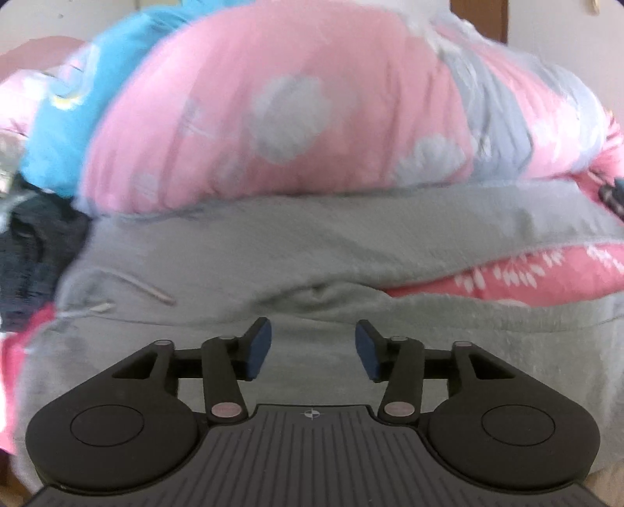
<question>Between the spot at pixel 478,420 and the spot at pixel 214,145, what's closest to the camera?</question>
<answer>the spot at pixel 478,420</answer>
<question>Along the viewing direction, how far away is the spot at pixel 386,51?</question>
<answer>29.2 cm</answer>
<question>Say the depth of the spot at pixel 290,364.</question>
<answer>17.9 cm</answer>
